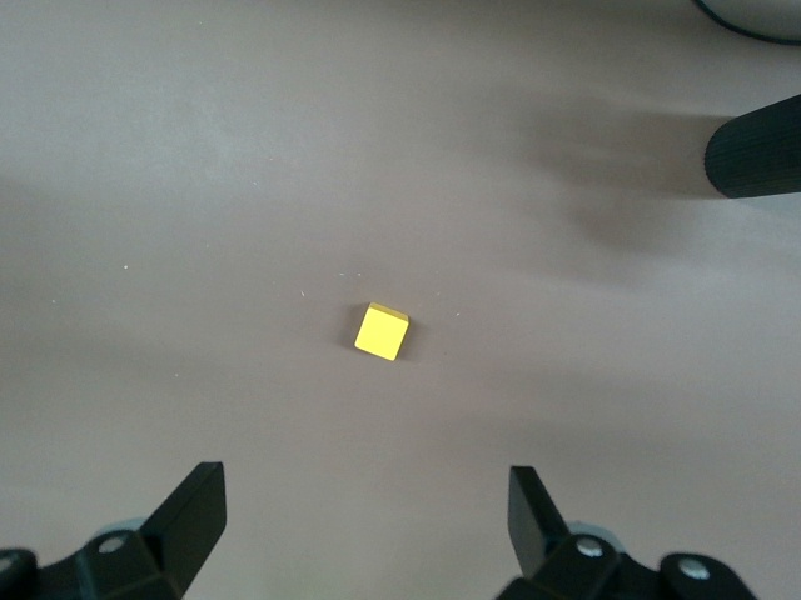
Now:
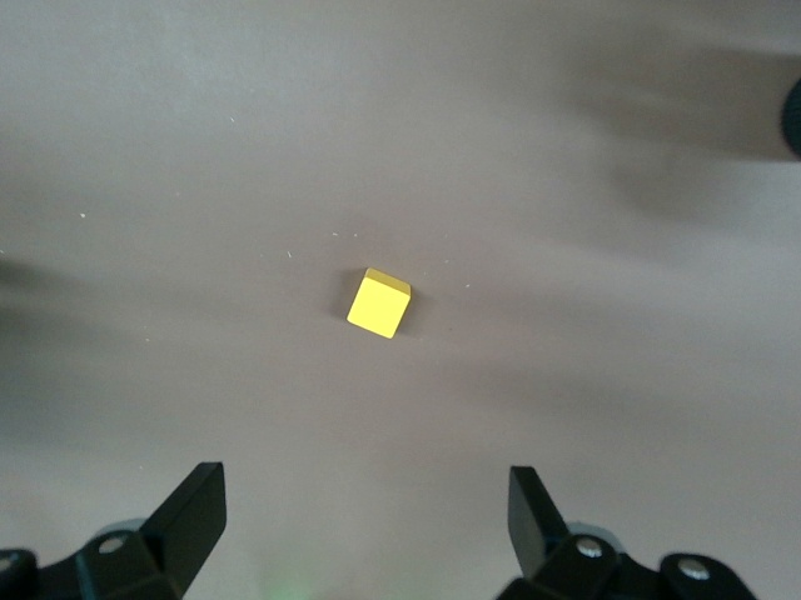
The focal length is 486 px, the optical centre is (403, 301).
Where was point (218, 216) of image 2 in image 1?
[241, 263]
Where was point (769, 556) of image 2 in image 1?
[755, 561]
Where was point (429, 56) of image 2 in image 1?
[415, 127]
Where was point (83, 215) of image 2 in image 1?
[126, 267]
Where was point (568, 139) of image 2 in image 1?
[533, 188]
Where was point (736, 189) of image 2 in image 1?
[677, 223]
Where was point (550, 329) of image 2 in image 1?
[531, 350]
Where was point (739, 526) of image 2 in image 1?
[723, 531]
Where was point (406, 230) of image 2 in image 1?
[402, 268]
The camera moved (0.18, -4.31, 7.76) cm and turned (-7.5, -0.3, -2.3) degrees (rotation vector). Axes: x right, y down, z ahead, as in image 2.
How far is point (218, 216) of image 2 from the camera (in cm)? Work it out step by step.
In image 1: (241, 263)
Lens distortion: small
Corrected for the turn = (241, 263) rotated by (7.5, 0.3, 2.3) degrees = (244, 191)
Disparity in x = 244 - 218 = 26 px
Pixels from centre = 244 - 403 = -159 px
Depth = (focal length * move right - pixels from centre * move ahead) / disparity = (486 * 0.18 - (-159) * 7.76) / 26 = (87.48 - (-1233.84)) / 26 = 1321.32 / 26 = 50.8 cm
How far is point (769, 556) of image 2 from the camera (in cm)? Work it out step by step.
In image 1: (755, 561)
Lens distortion: small
Corrected for the turn = (755, 561) rotated by (7.5, 0.3, 2.3) degrees = (729, 498)
Disparity in y = 498 - 556 = -58 px
Pixels from centre = 498 - 301 = 197 px
Depth = (focal length * move down - pixels from centre * move ahead) / disparity = (486 * (-4.31) - 197 * 7.76) / (-58) = (-2094.66 - 1528.72) / (-58) = -3623.38 / (-58) = 62.5 cm
